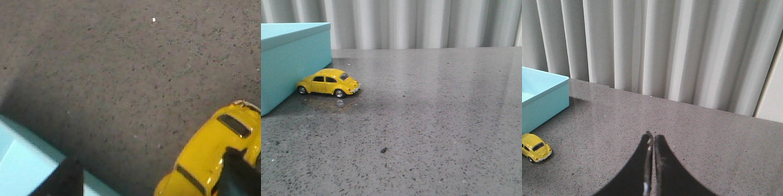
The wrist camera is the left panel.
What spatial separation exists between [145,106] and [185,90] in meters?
0.040

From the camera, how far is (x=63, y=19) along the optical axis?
46.0 centimetres

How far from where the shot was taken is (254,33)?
1.139 ft

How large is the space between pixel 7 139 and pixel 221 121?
0.720ft

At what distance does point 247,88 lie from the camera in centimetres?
33.2

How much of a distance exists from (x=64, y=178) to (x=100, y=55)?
1.075 feet

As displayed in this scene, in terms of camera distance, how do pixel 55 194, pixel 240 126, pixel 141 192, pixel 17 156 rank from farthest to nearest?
pixel 17 156
pixel 141 192
pixel 240 126
pixel 55 194

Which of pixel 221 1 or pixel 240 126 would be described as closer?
pixel 240 126

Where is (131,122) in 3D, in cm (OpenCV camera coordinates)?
(0.0, 2.3, 37.1)

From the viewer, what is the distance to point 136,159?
0.355 meters

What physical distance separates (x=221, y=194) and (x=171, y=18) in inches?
12.28

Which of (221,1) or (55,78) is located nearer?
(221,1)

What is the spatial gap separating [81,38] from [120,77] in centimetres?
7.4

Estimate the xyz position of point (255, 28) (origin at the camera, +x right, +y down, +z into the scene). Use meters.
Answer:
(0.108, -0.060, 0.348)

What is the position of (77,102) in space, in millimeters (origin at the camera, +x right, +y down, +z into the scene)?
(-53, 4, 408)

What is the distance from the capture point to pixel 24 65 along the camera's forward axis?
1.511 ft

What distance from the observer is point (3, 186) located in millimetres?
397

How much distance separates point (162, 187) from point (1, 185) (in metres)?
0.179

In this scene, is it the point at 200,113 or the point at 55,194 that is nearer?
the point at 55,194

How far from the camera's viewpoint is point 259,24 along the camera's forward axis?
0.348 meters

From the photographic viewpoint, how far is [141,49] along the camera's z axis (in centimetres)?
39.6

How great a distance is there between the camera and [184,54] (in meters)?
0.372

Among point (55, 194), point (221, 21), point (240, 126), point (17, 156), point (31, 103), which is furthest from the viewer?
point (31, 103)
